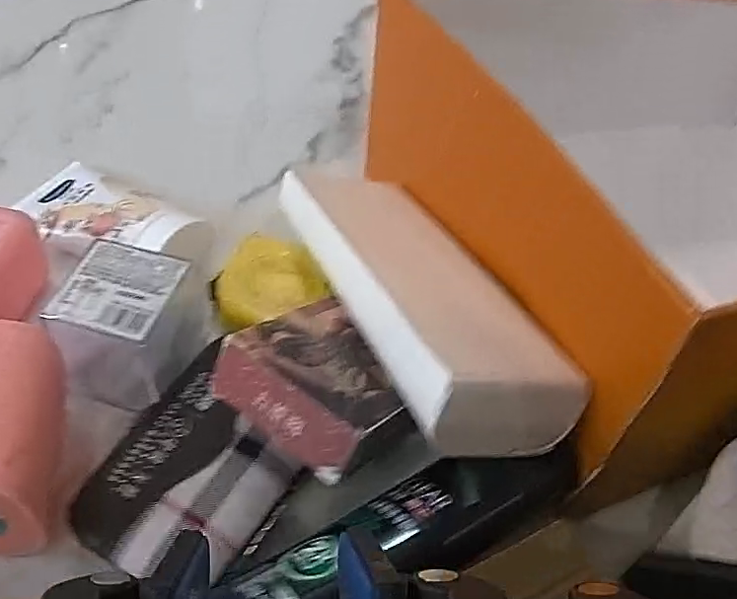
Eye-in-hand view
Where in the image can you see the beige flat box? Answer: (428, 316)
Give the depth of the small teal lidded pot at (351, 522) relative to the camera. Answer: I don't see any small teal lidded pot in this image.
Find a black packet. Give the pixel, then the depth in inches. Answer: (162, 464), 9.8 in
